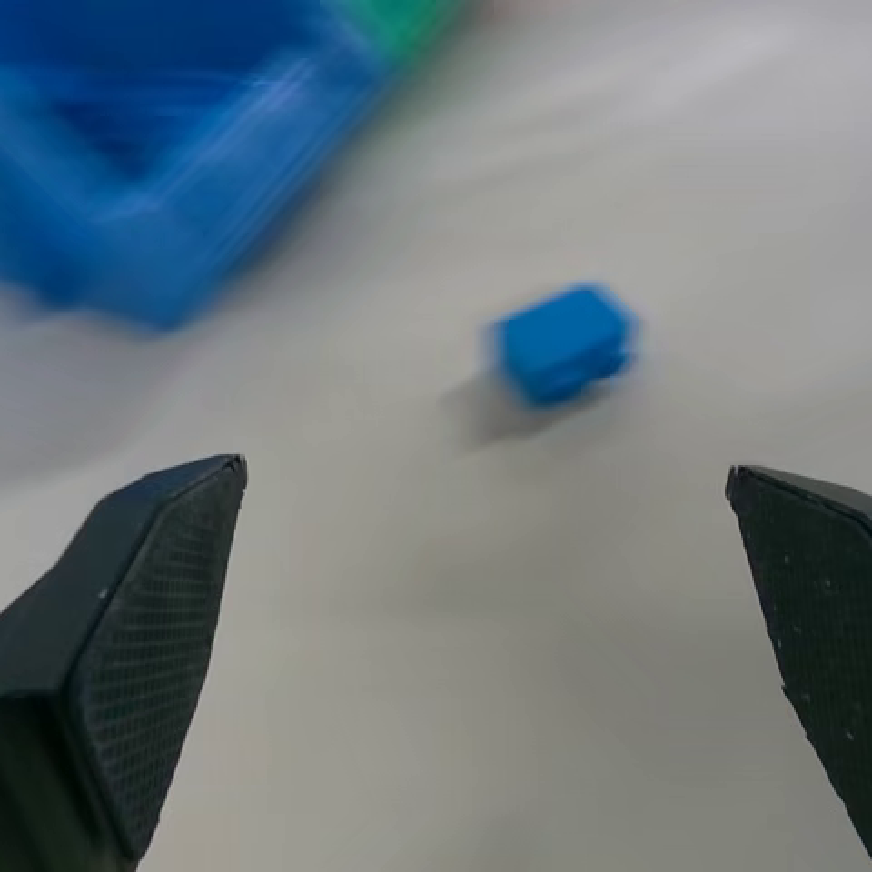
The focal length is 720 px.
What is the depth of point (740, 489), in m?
0.097
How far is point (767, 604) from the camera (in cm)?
9.0
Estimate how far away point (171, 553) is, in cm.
7.4
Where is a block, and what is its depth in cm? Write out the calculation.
Location: (564, 340)
Edge pixels: (504, 374), (633, 315)
Size in pixels = sqrt((633 - 504)^2 + (374 - 315)^2) = 142 px
Real size: about 3.6 cm
Depth = focal length * real size / size in pixels = 720 * 3.6 / 142 = 18.3 cm
